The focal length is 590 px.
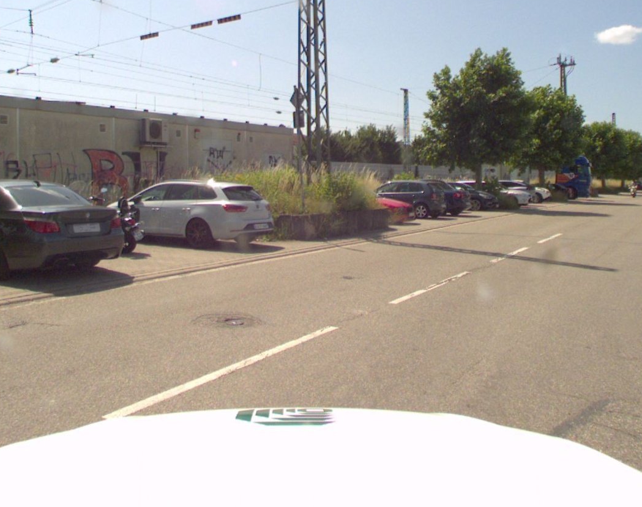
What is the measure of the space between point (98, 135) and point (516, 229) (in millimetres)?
13290

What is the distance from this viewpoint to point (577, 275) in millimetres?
10400

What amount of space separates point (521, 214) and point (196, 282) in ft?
73.1

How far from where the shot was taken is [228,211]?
11.9 m

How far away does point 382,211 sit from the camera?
59.0 feet

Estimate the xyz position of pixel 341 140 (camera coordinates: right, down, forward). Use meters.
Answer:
(2.28, -13.29, 69.79)

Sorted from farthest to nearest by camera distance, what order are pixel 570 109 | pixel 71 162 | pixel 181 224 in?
1. pixel 570 109
2. pixel 71 162
3. pixel 181 224

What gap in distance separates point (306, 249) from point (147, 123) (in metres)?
7.65

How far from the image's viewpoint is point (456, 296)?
823cm

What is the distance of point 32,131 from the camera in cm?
1497

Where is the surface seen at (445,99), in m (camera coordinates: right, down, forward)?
(6.45, -8.09, 31.19)

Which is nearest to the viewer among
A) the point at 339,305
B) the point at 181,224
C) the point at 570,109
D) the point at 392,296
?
the point at 339,305

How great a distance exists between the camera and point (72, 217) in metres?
8.15

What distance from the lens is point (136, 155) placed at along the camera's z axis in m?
17.8

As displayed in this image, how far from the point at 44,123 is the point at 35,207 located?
8532mm

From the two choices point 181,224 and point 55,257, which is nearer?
point 55,257

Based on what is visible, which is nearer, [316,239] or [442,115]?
[316,239]

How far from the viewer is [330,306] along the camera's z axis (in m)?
7.51

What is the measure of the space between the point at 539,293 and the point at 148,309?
5.34 metres

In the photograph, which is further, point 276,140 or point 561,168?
point 561,168

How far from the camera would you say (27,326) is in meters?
6.13

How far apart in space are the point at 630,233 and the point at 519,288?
1201 cm

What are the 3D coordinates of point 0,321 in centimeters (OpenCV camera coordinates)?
(-345, 72, 624)
